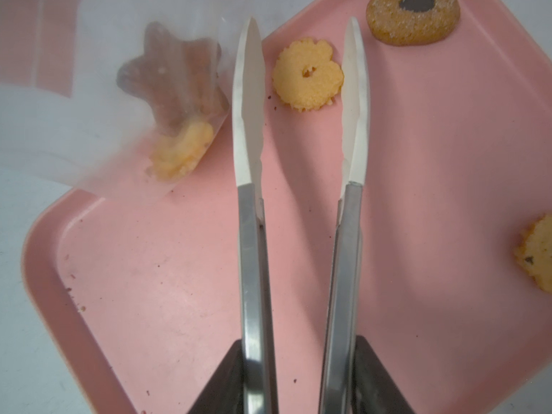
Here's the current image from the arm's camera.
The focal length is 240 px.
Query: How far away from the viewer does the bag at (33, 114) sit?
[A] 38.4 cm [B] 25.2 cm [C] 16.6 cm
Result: C
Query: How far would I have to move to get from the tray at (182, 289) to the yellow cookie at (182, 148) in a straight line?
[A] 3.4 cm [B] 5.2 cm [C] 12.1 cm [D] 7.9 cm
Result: D
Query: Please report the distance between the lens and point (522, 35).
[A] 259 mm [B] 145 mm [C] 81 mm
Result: B
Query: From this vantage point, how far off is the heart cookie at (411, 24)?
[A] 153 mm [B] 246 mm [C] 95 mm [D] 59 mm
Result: A
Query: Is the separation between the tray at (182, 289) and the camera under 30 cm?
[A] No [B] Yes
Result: B
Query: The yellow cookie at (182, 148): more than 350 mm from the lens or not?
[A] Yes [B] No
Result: B
